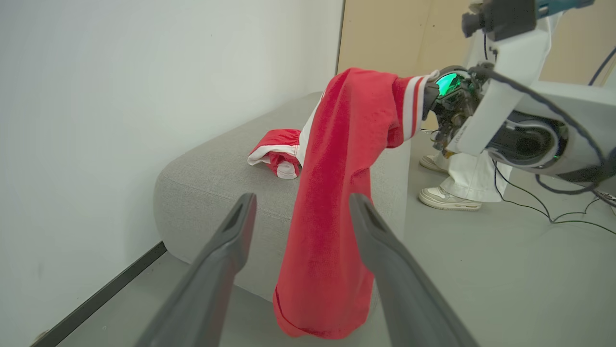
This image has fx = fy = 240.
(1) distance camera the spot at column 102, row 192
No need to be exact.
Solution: approximately 50 cm
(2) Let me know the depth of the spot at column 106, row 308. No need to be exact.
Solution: approximately 53 cm
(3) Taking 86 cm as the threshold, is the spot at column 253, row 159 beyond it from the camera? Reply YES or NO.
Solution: NO
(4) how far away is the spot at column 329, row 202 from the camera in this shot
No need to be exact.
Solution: approximately 21 cm
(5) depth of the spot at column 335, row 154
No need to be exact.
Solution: approximately 21 cm
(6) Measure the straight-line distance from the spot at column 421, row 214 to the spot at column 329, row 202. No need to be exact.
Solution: approximately 86 cm
